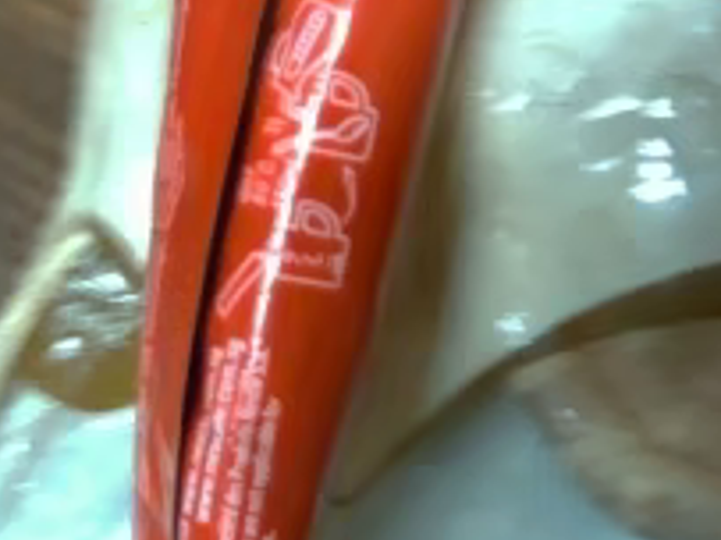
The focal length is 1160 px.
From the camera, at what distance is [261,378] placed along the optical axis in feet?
0.270

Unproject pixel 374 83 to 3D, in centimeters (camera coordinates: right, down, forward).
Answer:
(0.1, -1.4, 8.5)

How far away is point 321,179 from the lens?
0.083 metres

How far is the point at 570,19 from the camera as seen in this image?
0.100 metres

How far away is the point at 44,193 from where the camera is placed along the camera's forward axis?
14.2 centimetres

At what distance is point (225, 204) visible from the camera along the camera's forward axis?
0.280ft

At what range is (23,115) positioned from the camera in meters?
0.144

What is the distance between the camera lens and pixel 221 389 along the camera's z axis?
3.26 inches

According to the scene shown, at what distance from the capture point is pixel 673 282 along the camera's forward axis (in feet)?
0.310

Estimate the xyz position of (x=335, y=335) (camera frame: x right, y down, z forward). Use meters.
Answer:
(-0.002, 0.005, 0.084)

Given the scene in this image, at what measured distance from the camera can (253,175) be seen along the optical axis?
0.084 metres
